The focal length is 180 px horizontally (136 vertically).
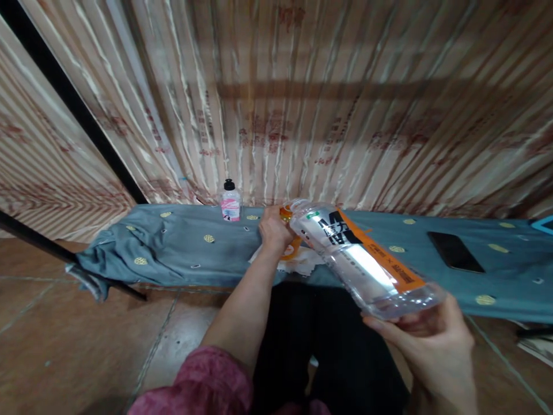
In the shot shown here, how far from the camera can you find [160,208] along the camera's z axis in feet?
2.142

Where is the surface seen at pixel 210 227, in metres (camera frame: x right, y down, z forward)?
(-0.226, 0.092, 0.600)

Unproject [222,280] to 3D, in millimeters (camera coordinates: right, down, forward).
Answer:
(-142, 255, 460)

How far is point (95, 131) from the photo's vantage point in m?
0.460

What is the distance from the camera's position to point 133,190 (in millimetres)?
631

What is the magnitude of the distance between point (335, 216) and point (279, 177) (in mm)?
780

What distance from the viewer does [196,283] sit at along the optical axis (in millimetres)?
465

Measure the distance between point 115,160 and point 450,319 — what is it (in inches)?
33.01

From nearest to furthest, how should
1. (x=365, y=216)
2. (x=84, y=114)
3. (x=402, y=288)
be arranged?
(x=402, y=288) → (x=84, y=114) → (x=365, y=216)

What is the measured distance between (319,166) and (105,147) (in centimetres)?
86.9

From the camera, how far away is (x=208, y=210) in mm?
666

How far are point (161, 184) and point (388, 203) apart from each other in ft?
4.810

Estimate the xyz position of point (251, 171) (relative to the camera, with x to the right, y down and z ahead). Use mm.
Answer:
(-141, -258, 1010)

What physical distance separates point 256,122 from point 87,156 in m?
1.083

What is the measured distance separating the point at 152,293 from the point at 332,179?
1176 mm

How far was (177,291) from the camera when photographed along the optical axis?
800mm

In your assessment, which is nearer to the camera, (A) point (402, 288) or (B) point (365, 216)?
(A) point (402, 288)

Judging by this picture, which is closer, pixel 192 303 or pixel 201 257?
pixel 201 257

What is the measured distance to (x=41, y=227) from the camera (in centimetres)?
115.7

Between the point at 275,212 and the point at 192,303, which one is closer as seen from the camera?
the point at 275,212

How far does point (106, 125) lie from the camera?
0.874 metres

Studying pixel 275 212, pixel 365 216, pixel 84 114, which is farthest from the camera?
pixel 365 216

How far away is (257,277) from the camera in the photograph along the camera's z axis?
29.3 cm
